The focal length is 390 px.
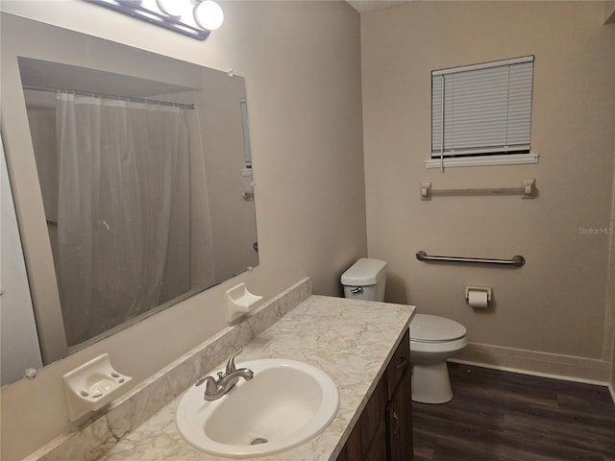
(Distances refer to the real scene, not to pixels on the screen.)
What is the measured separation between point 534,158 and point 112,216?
93.7 inches

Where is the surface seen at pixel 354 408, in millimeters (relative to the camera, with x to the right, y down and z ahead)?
(127, 485, 1074)

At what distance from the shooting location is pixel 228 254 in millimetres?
1484

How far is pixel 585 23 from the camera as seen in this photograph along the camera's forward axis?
220 centimetres

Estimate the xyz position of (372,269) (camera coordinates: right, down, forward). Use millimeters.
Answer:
(406, 244, 2469)

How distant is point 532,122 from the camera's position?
240 cm

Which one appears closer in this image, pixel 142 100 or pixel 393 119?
pixel 142 100

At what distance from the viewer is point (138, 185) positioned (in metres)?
1.12

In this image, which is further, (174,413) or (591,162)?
(591,162)

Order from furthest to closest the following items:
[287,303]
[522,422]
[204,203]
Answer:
[522,422]
[287,303]
[204,203]

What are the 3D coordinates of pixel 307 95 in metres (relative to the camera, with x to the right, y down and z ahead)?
(0.00, -0.70, 2.04)

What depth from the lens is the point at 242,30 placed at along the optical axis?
153 cm

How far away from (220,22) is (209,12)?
0.19ft

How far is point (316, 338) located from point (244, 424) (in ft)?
1.37

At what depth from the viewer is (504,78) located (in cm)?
243

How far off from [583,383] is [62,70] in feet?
10.3

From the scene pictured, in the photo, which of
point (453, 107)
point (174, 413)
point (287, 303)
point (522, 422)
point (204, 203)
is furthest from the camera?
point (453, 107)

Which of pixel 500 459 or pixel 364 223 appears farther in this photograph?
pixel 364 223

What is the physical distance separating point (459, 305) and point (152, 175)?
234 centimetres

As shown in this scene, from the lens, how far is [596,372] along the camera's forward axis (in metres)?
2.50

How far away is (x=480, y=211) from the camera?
2623mm

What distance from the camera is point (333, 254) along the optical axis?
2.37 metres

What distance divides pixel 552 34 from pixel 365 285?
1811 millimetres
